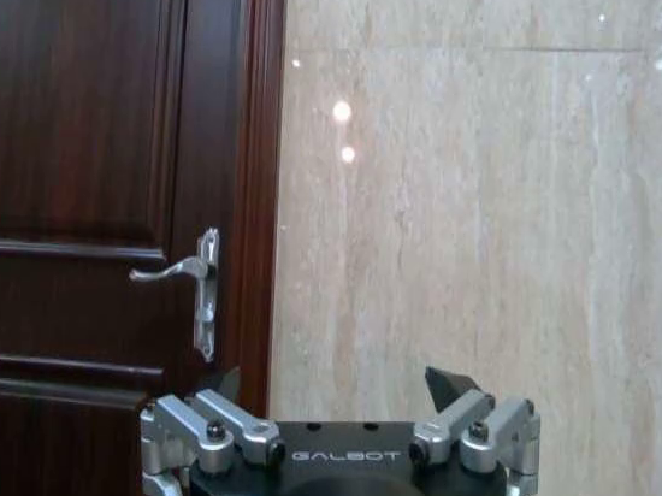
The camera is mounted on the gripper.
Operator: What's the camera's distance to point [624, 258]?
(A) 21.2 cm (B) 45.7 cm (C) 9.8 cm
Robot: B
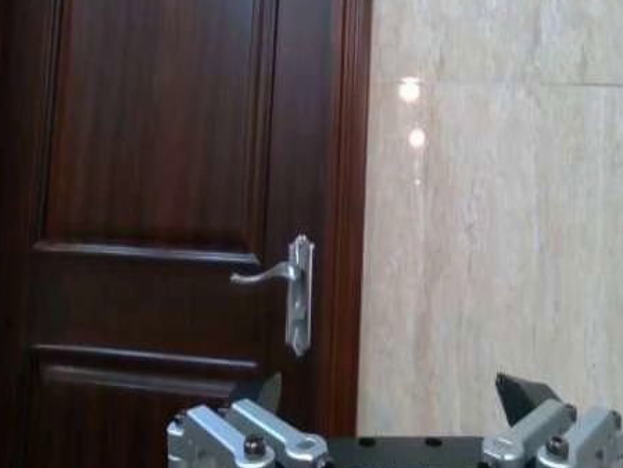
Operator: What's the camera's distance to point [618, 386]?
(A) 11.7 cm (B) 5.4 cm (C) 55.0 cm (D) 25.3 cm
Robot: C
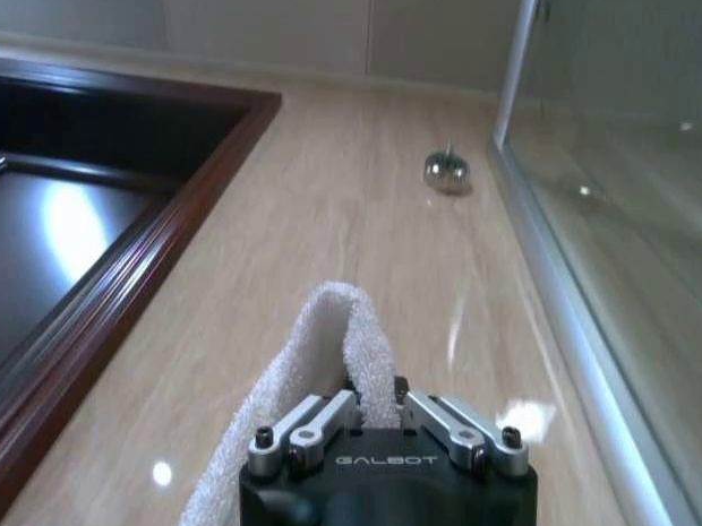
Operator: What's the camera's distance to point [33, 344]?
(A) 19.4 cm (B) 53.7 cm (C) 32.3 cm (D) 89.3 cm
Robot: B
